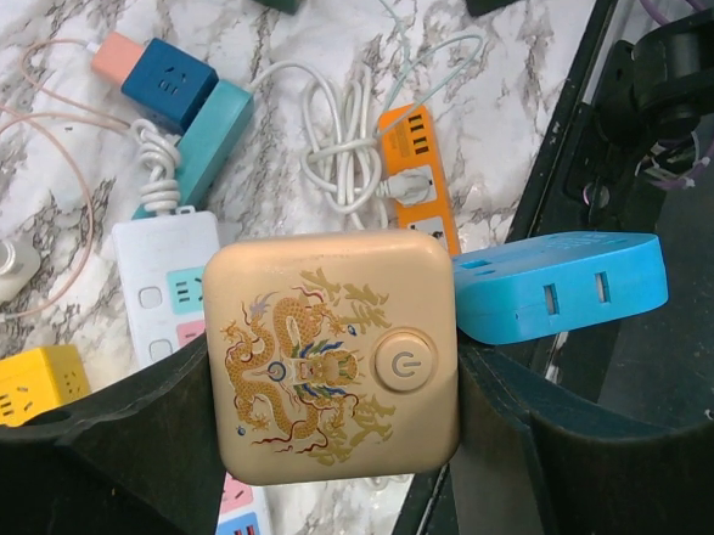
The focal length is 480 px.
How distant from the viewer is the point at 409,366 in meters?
0.103

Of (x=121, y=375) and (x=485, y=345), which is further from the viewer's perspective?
(x=121, y=375)

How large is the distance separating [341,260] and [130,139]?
436 millimetres

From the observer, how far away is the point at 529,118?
1.697ft

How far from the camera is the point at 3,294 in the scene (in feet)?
1.343

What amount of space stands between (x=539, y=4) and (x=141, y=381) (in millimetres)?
603

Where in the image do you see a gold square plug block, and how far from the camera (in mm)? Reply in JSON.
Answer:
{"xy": [336, 350], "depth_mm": 104}

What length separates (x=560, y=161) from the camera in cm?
51.5

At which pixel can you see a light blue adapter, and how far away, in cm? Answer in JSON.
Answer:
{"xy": [560, 288], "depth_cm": 10.9}

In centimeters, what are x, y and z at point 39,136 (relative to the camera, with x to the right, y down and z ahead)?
(-29.9, -12.3, 45.2)

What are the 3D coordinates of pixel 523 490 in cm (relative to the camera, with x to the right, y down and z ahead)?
(2.5, 3.4, 7.1)

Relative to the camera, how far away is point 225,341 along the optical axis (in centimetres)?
10.4

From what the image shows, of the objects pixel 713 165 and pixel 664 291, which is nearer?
pixel 664 291

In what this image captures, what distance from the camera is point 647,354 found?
49.7cm

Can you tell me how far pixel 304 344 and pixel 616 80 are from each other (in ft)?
1.873

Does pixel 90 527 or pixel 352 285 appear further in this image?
pixel 352 285

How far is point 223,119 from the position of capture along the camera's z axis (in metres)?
0.424

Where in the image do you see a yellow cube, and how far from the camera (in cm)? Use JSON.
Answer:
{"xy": [31, 401], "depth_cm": 36.9}

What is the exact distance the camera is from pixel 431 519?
454mm

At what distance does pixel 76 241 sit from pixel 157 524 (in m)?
0.431
